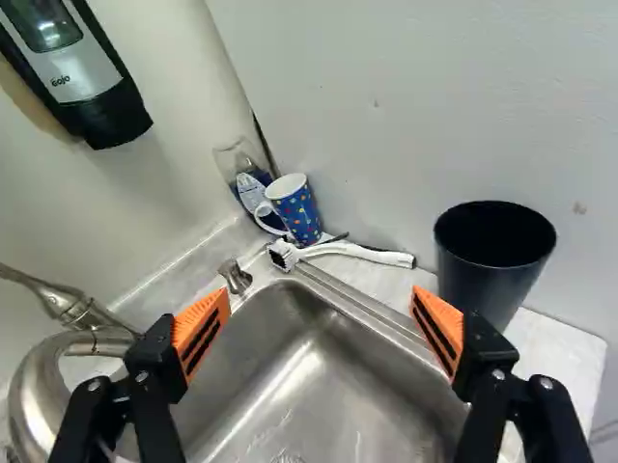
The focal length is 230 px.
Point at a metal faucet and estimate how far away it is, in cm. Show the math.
Pixel: (238, 280)
Edge pixels: (221, 264), (246, 290)
Span in the image = sqrt((246 - 221)^2 + (290 - 264)^2) = 36 px
Actual span: about 7.3 cm
Depth = focal length * actual span / span in the image = 230 * 7.3 / 36 = 46.6 cm
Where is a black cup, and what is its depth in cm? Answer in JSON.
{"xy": [496, 245], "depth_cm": 24.0}
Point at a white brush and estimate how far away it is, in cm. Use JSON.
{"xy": [284, 255], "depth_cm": 45.6}
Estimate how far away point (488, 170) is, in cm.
23.2
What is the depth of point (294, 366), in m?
0.529
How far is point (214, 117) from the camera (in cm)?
46.1
